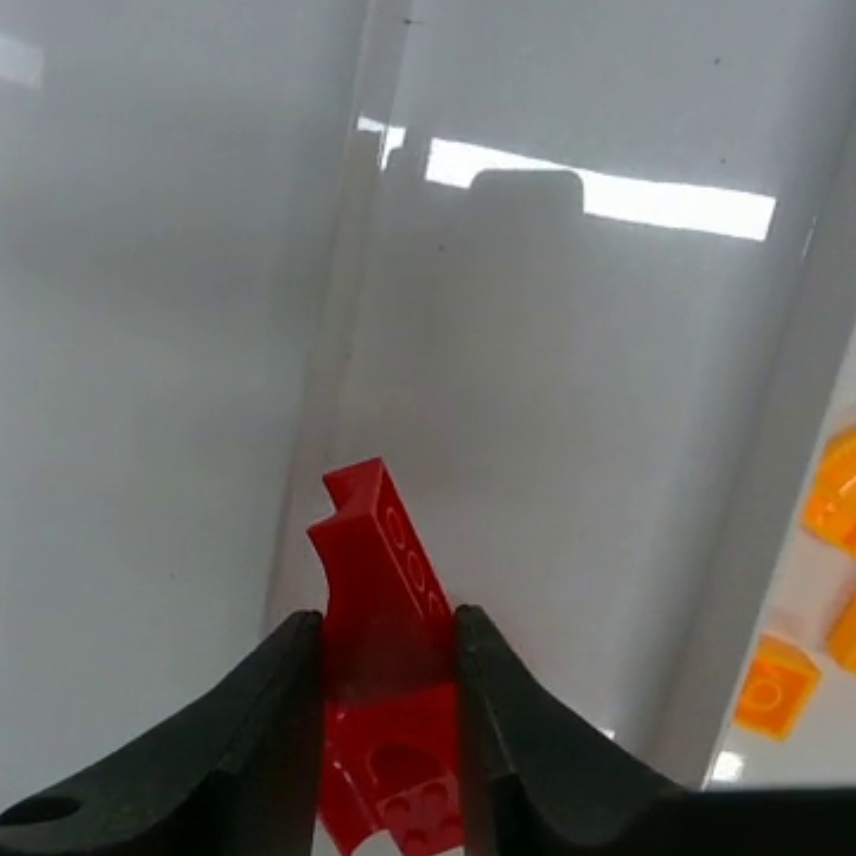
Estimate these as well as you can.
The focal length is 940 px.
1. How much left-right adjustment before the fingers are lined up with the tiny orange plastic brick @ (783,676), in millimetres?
74 millimetres right
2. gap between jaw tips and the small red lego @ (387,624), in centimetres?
Approximately 0.6 centimetres
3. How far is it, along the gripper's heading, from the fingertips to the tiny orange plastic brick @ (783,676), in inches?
Approximately 0.3 inches
